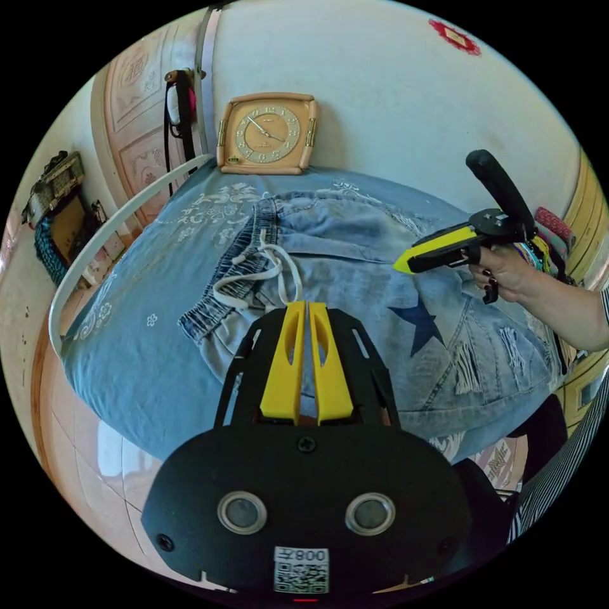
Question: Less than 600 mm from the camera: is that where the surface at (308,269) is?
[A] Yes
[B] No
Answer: A

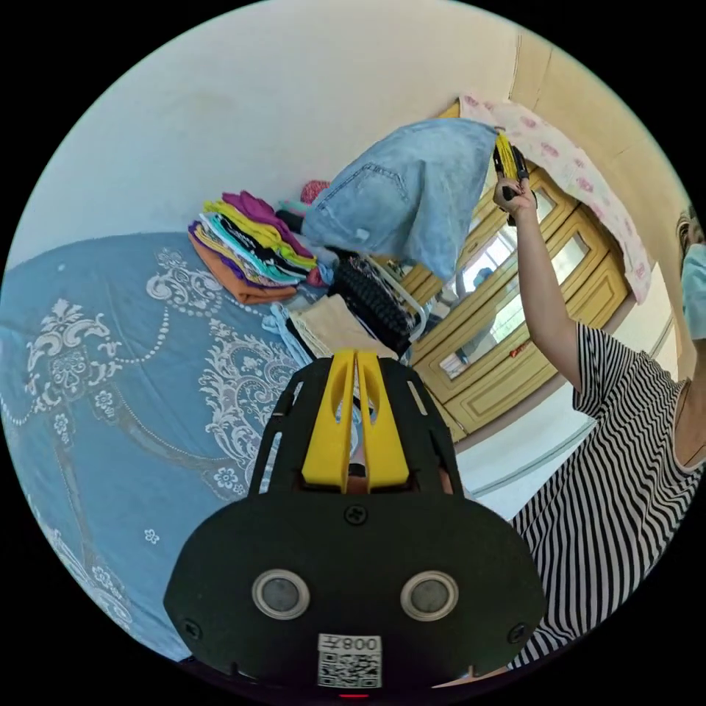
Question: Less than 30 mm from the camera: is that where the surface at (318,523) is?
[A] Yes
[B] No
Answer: B

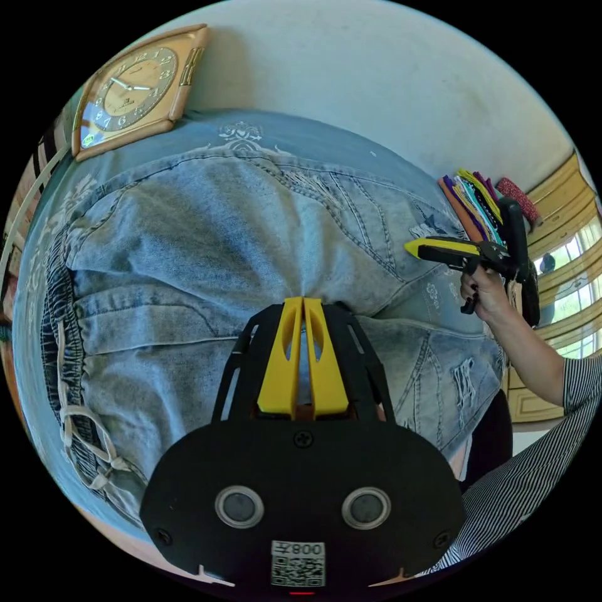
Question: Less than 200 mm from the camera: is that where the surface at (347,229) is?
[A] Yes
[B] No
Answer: B

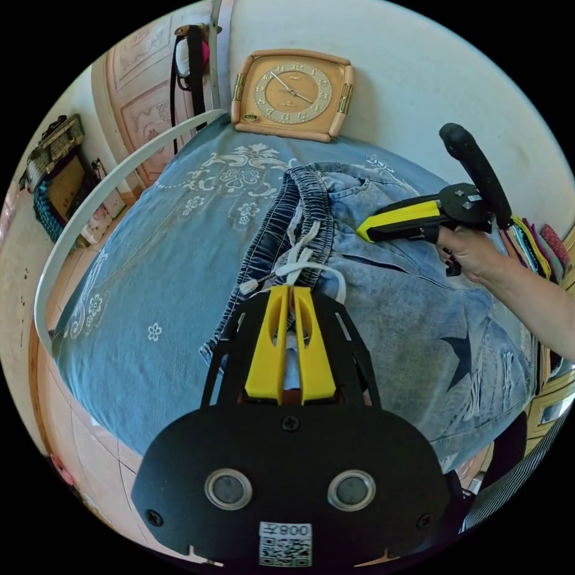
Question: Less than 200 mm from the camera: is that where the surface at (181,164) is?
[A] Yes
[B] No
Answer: B

